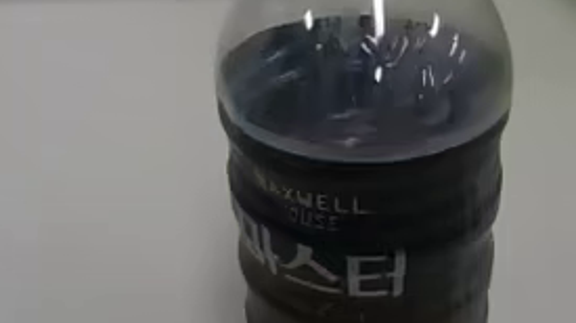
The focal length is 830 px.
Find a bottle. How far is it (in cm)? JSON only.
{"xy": [363, 143], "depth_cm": 16.7}
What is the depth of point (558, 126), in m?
0.405
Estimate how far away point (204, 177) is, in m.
0.364
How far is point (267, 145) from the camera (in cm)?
17.4
